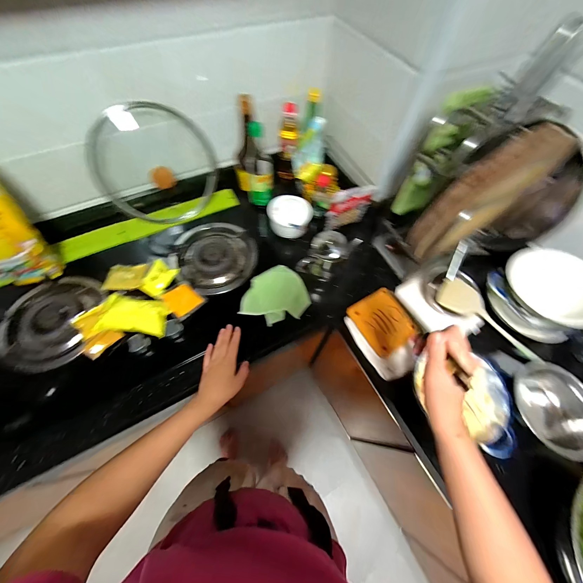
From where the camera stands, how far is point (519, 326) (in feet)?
2.096

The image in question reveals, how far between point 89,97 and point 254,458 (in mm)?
1557

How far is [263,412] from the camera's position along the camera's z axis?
3.968 feet

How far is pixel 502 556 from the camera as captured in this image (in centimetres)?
26.6

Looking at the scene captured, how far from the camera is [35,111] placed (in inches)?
32.21

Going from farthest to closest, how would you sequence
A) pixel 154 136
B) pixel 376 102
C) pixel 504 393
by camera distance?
1. pixel 154 136
2. pixel 376 102
3. pixel 504 393

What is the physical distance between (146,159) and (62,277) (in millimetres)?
392

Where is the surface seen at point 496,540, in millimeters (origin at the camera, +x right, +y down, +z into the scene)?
(220, 268, 273)

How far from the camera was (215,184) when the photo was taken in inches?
29.84

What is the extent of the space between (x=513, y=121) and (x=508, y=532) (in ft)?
1.914

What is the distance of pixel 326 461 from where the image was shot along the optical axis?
1.151 meters

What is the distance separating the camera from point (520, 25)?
554 mm

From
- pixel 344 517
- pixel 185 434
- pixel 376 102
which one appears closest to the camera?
pixel 185 434

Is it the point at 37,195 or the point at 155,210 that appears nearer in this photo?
the point at 37,195

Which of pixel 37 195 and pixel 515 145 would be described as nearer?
pixel 515 145

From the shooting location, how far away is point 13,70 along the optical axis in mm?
721

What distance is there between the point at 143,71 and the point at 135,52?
32 mm

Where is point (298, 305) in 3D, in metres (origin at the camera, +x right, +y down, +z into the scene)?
(0.018, 0.035, 0.637)

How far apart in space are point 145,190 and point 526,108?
858mm

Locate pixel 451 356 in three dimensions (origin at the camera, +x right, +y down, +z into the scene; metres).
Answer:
(0.197, 0.081, 0.313)

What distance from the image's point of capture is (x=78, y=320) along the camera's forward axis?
0.585 meters

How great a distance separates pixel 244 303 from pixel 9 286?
613 mm

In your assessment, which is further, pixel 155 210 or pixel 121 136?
pixel 155 210
